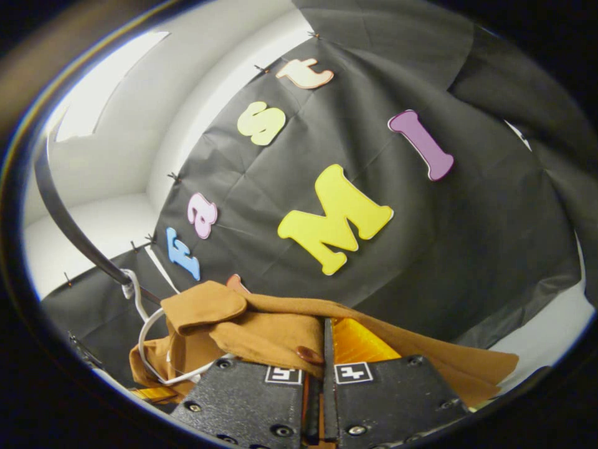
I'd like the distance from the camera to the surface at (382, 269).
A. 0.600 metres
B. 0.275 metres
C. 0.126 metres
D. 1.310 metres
A.
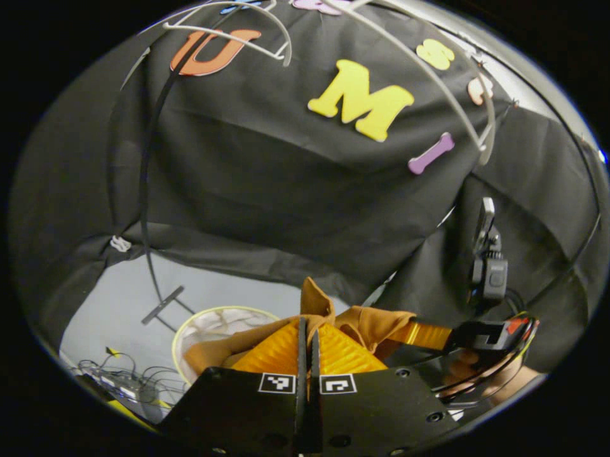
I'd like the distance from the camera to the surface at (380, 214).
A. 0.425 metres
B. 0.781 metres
B.
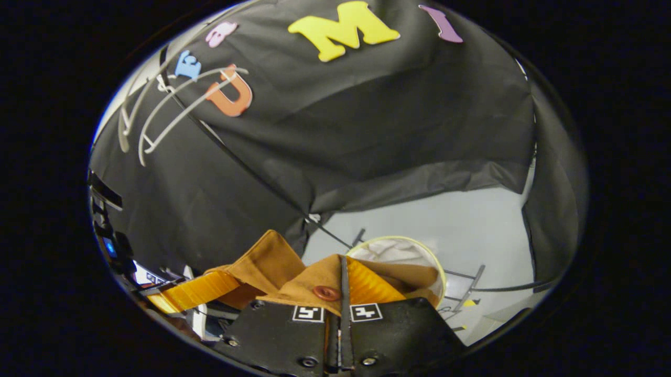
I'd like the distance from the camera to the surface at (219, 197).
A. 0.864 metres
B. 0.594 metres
A.
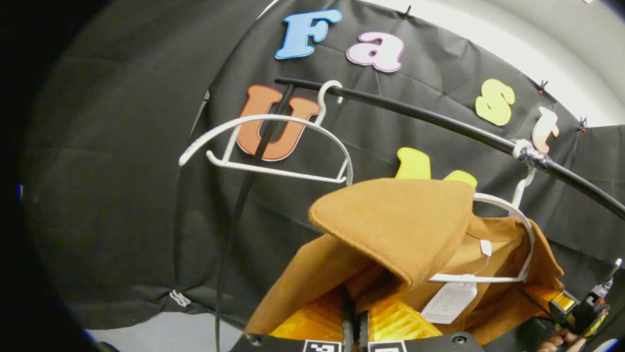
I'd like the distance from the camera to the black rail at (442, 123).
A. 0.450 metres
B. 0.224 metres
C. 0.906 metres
B.
